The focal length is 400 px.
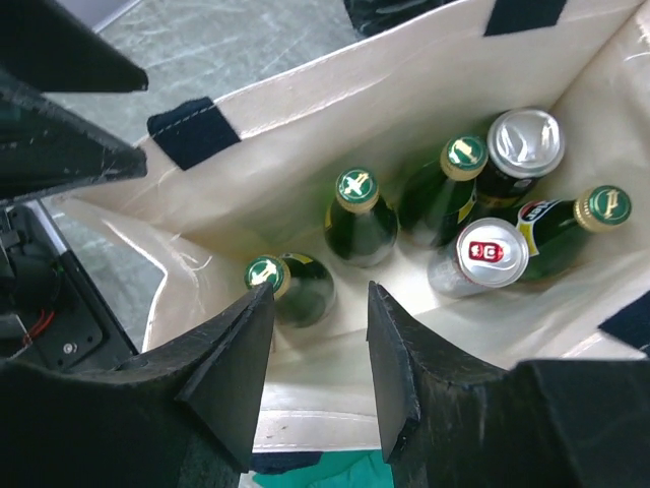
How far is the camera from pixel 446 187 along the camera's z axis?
0.952 ft

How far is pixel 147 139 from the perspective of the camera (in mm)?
204

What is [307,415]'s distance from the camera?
184mm

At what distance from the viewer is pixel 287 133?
0.729 ft

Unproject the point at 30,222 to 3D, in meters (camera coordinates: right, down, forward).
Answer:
(-0.356, -0.023, 0.465)

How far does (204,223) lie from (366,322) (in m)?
0.219

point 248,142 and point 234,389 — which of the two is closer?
point 234,389

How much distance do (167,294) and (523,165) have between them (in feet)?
0.821

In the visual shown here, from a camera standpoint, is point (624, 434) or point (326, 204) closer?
point (624, 434)

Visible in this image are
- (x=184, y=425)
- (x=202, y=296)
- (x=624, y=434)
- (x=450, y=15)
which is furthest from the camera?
(x=202, y=296)

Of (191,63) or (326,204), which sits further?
(191,63)

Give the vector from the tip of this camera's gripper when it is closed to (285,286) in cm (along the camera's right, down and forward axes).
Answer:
(-2.4, 0.9, 10.2)

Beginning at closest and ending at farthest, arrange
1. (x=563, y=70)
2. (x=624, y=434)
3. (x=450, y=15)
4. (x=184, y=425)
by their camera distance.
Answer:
(x=624, y=434)
(x=184, y=425)
(x=450, y=15)
(x=563, y=70)

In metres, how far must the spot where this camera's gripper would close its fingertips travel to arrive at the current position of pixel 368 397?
0.086

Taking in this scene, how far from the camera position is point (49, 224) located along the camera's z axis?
47.1 cm

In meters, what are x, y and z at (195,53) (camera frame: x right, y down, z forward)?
(-0.174, -0.238, 0.501)

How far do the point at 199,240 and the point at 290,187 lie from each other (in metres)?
0.073

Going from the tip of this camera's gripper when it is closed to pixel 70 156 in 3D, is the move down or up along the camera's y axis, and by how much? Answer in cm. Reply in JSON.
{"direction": "up", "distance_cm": 5.4}

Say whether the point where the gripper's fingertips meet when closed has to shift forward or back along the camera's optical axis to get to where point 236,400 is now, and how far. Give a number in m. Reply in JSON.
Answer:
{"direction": "back", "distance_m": 0.053}

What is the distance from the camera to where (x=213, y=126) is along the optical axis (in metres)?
0.210

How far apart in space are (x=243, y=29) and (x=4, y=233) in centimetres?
37.6

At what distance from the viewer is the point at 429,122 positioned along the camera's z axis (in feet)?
0.956

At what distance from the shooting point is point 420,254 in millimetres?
427

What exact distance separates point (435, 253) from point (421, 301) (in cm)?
5.2

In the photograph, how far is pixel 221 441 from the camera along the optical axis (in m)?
0.084

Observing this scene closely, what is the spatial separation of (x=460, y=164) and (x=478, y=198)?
0.103 meters

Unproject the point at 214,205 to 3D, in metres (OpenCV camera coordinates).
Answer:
(-0.074, -0.022, 0.249)
